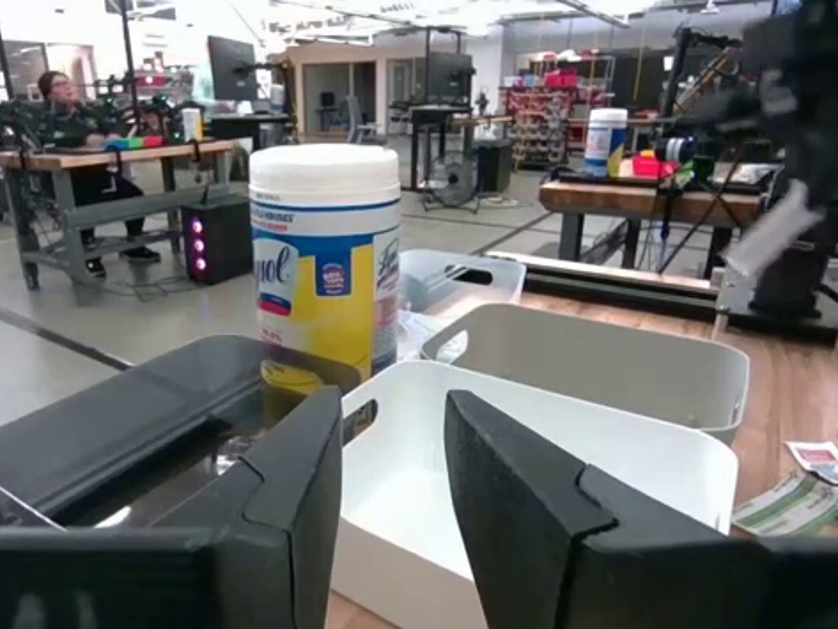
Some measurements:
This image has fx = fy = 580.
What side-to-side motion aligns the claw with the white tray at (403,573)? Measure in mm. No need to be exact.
14 millimetres to the right

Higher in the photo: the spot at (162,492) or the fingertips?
the fingertips

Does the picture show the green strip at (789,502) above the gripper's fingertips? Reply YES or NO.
NO

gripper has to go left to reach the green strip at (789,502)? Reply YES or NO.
NO

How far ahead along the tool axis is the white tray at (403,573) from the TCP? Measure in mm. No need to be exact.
approx. 112 millimetres

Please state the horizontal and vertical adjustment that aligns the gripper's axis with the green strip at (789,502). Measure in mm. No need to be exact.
271 millimetres to the right, 176 millimetres down

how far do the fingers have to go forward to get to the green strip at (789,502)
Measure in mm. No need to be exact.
approx. 208 millimetres

